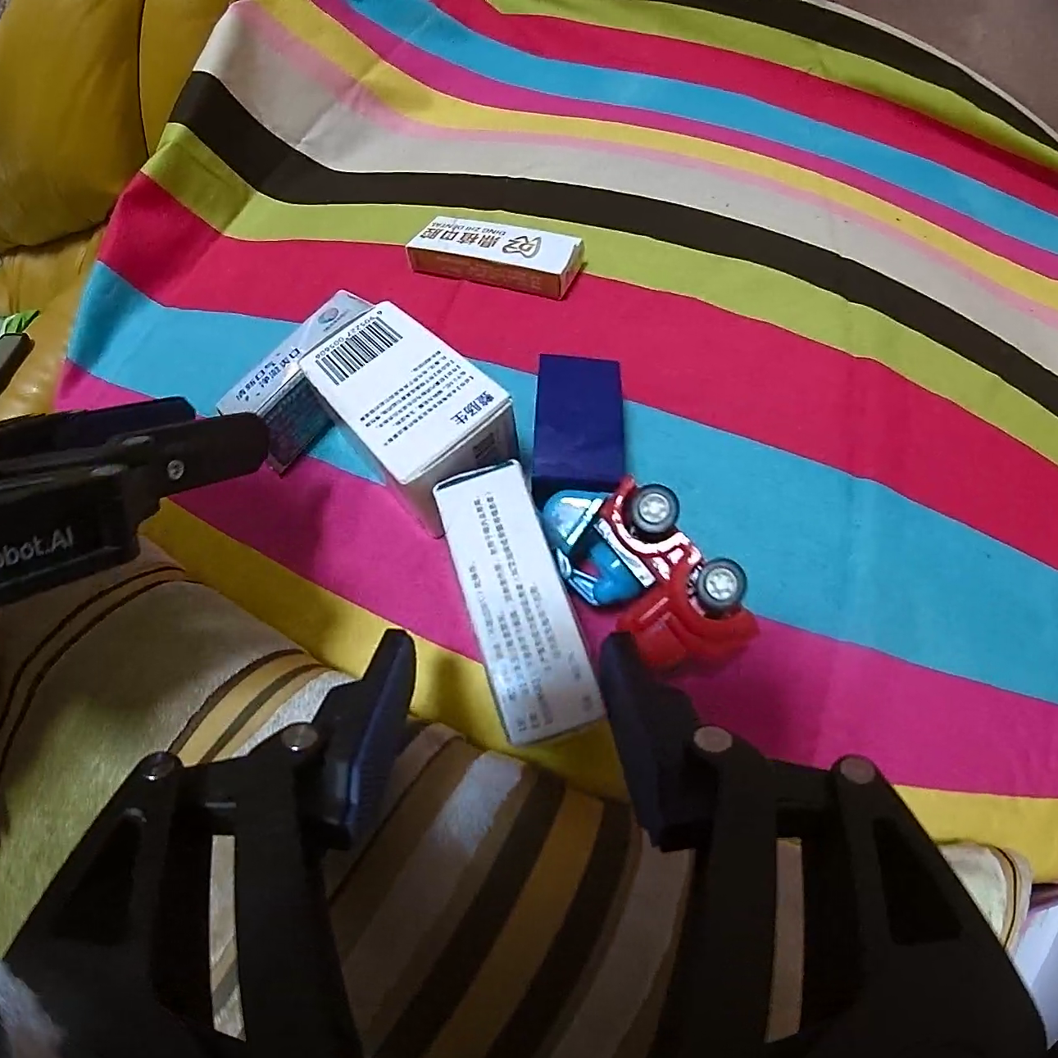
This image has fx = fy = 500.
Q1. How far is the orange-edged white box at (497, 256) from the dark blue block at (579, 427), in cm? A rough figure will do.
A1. Approx. 10cm.

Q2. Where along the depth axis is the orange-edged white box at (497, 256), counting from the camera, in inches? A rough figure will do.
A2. Approx. 8in.

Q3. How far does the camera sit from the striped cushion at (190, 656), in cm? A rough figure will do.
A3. Approx. 11cm.

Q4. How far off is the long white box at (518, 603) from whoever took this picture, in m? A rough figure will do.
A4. Approx. 0.12m.

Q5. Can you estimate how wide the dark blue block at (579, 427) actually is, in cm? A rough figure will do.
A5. Approx. 3cm.

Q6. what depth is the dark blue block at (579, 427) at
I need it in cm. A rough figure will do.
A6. Approx. 15cm.

